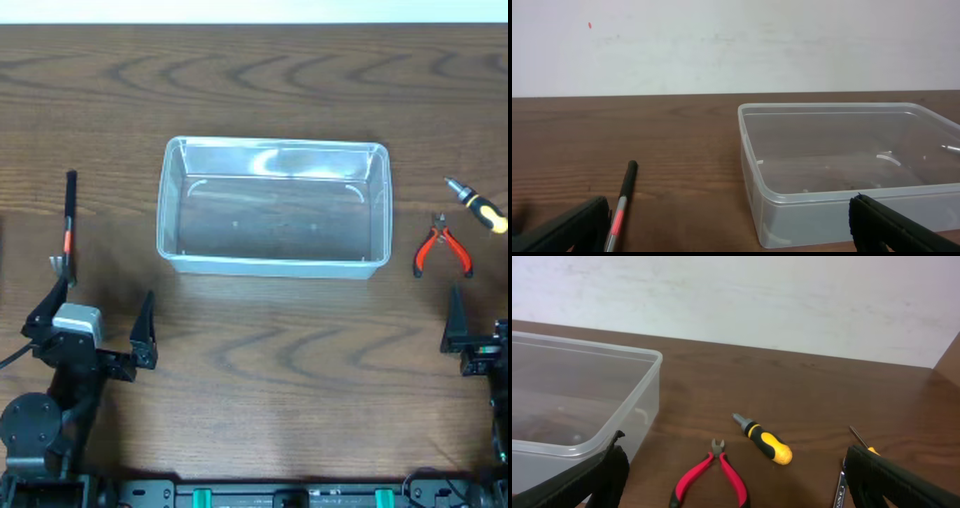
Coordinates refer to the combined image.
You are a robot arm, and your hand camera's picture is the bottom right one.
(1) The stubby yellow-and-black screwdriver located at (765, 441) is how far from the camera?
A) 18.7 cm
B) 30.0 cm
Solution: B
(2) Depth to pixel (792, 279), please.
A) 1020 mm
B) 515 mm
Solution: B
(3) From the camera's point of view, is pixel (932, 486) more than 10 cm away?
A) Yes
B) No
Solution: B
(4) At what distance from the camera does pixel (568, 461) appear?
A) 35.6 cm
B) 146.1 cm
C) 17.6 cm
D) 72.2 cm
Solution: C
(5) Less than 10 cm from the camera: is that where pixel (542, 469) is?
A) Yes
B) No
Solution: B
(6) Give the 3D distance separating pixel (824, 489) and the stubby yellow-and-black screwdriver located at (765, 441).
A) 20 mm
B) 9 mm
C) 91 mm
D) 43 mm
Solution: C
